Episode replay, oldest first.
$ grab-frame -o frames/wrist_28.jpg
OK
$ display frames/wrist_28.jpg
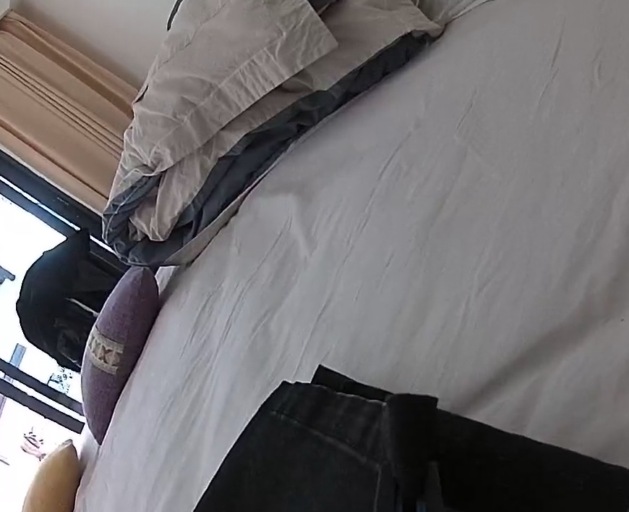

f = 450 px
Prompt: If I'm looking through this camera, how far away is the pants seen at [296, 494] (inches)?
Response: 6.7 inches

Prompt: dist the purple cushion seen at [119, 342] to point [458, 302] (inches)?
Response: 32.0 inches

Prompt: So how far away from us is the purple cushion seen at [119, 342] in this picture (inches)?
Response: 33.2 inches

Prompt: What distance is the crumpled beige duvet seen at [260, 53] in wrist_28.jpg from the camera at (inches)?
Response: 22.3 inches

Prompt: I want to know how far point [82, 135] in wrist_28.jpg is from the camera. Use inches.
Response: 74.6 inches

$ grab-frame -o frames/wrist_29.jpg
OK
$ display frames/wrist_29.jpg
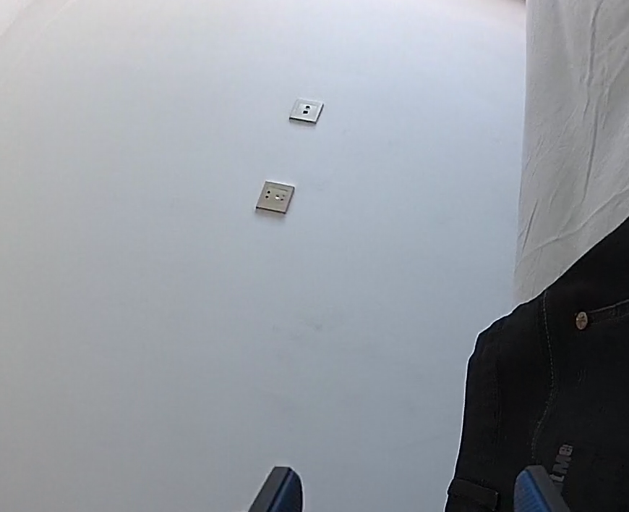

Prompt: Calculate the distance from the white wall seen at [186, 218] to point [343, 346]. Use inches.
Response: 20.3 inches

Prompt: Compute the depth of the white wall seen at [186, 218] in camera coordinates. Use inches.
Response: 44.0 inches

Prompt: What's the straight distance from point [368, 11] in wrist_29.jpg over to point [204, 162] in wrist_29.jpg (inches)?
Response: 35.1 inches

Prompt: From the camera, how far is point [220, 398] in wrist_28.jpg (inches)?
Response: 13.9 inches

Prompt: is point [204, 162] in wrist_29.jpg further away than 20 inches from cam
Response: Yep

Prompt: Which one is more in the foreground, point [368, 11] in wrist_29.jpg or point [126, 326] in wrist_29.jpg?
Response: Point [126, 326] in wrist_29.jpg

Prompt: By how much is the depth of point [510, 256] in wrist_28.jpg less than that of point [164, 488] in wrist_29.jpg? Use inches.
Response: 27.0 inches

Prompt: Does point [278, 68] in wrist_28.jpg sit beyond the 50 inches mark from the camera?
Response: Nope

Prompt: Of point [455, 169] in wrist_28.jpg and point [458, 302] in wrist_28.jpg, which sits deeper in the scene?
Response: Point [455, 169] in wrist_28.jpg

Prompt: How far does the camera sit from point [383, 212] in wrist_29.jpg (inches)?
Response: 44.9 inches

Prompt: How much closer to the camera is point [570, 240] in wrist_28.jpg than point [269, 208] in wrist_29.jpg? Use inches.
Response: 38.1 inches

